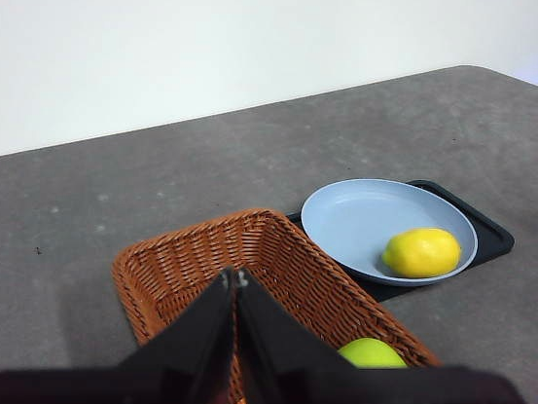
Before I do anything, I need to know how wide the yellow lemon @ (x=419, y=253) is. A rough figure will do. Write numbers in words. Two inches.
